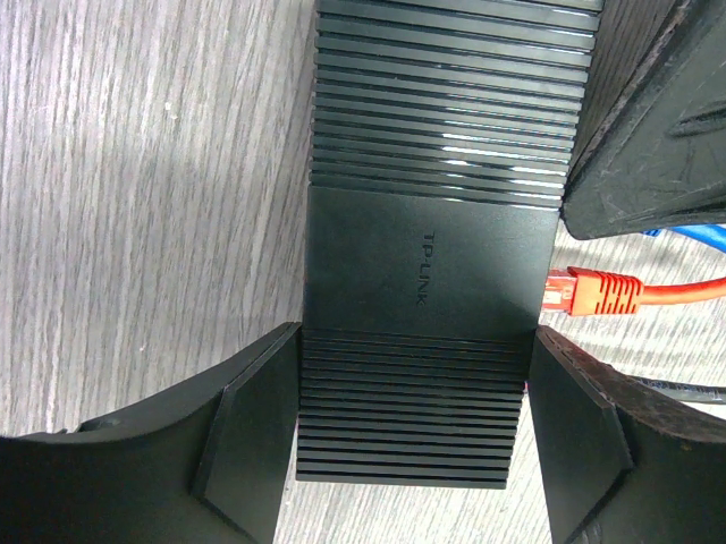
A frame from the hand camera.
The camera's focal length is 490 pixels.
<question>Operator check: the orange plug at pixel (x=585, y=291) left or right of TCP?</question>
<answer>right</answer>
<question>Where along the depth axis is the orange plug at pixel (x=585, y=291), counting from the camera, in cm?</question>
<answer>~14.4 cm</answer>
